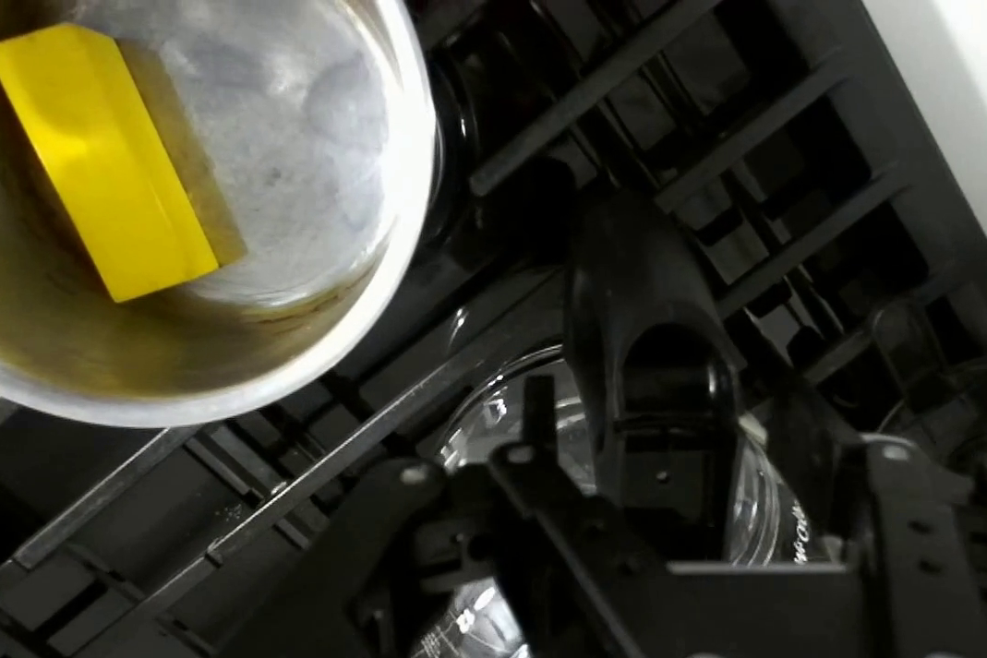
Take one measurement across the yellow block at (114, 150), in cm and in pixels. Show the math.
Actual size ≈ 3.7 cm
Edge pixels: (51, 182), (157, 130)
Size in pixels = √((157 − 51)² + (182 − 130)²) = 118 px
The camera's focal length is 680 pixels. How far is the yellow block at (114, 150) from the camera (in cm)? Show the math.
Depth = focal length × actual size ÷ size in pixels = 680 × 3.7 ÷ 118 = 21.3 cm
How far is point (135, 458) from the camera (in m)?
0.280
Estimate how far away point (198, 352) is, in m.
0.221
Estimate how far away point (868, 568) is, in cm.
9.6
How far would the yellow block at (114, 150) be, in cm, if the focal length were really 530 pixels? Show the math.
Depth = focal length × actual size ÷ size in pixels = 530 × 3.7 ÷ 118 = 16.6 cm
